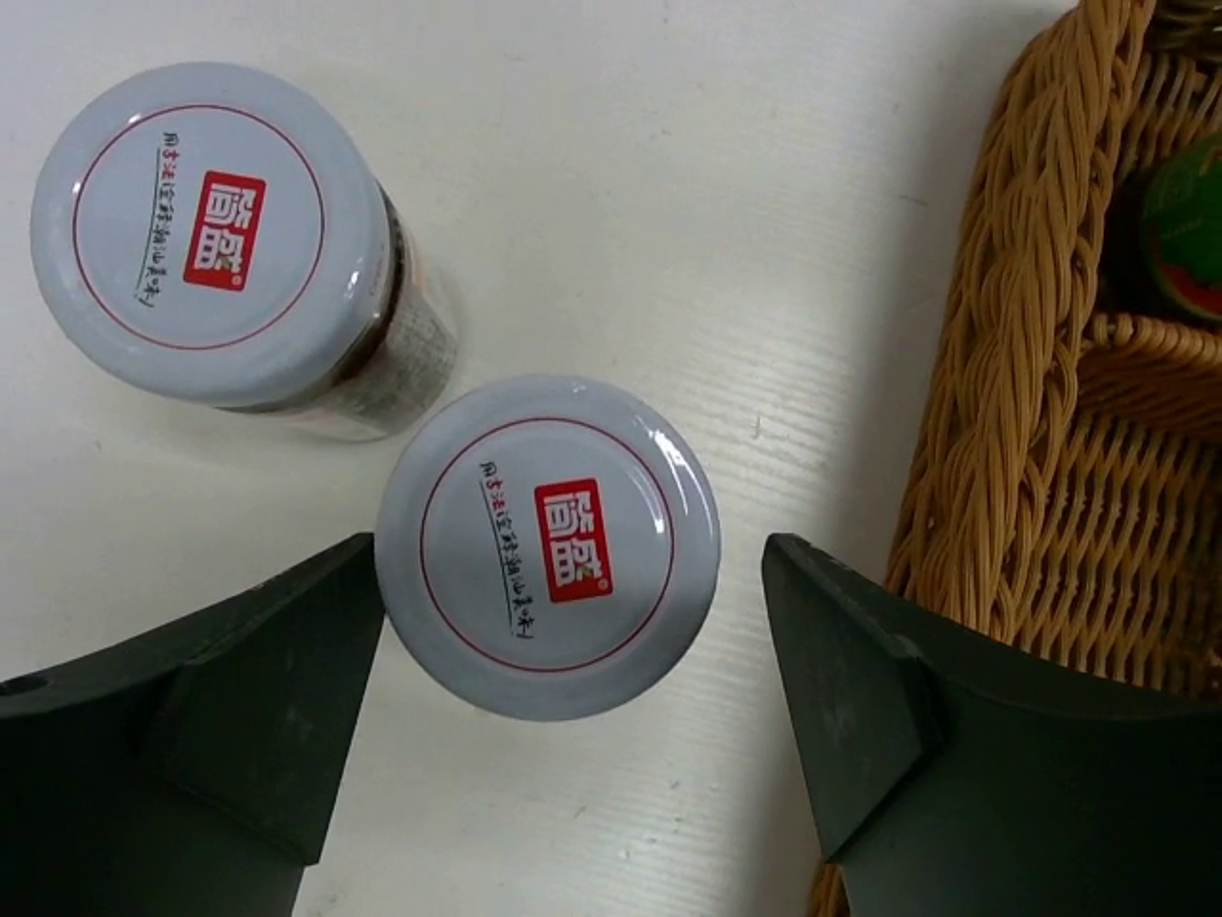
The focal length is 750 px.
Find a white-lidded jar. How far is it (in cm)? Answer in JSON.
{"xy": [226, 258], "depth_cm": 13.1}
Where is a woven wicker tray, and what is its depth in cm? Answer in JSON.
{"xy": [1062, 514], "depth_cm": 22.4}
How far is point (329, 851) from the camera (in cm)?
22.0
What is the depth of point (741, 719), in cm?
22.4
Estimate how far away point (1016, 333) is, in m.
0.17
